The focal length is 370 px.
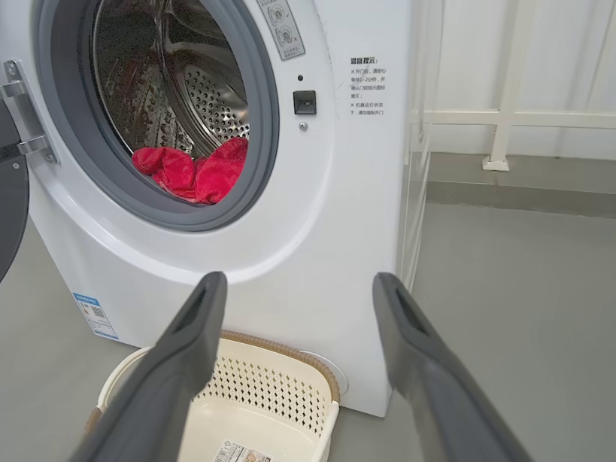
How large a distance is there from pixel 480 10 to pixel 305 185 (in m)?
0.891

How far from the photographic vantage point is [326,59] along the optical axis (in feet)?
1.031

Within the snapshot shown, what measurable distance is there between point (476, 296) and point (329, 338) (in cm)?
41.2

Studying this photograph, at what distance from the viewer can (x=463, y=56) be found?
3.350ft

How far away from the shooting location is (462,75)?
1047mm

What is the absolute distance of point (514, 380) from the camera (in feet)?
1.942

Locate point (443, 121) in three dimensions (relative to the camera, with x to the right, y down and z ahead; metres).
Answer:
(0.378, -0.306, 1.044)

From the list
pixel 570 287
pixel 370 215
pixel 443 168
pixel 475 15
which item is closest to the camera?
pixel 370 215

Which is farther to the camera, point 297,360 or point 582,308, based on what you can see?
point 582,308

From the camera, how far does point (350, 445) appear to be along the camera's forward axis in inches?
20.48

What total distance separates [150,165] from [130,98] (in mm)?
148

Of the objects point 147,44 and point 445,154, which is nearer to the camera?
point 147,44

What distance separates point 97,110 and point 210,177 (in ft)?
0.643

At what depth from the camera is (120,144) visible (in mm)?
549

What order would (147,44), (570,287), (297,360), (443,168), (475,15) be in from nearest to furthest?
(297,360)
(147,44)
(570,287)
(475,15)
(443,168)

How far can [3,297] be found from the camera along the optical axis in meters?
0.867

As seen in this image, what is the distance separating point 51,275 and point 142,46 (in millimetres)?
672

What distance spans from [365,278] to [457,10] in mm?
909

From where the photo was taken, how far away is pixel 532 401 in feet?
1.836

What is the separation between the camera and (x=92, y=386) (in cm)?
62.8

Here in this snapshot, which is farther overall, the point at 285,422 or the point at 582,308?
the point at 582,308

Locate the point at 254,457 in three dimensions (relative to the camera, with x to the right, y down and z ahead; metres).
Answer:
(-0.074, 0.313, 0.509)

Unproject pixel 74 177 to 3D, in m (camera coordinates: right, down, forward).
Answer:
(-0.344, -0.078, 0.517)
